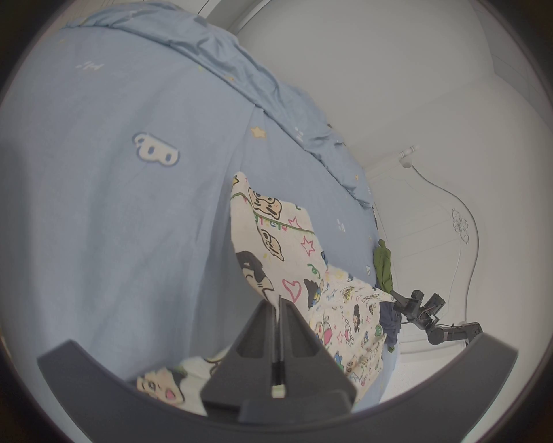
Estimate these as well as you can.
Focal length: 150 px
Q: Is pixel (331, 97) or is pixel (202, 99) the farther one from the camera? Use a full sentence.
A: Of the two, pixel (331, 97) and pixel (202, 99), the farther is pixel (331, 97).
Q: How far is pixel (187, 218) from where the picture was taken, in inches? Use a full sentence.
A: Seen from the camera, pixel (187, 218) lies at a depth of 4.8 in.
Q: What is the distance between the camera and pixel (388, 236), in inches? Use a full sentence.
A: From the lens, pixel (388, 236) is about 35.0 in away.
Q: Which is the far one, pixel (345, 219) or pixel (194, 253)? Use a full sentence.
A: In terms of distance to the camera, between pixel (345, 219) and pixel (194, 253) the larger belongs to pixel (345, 219).
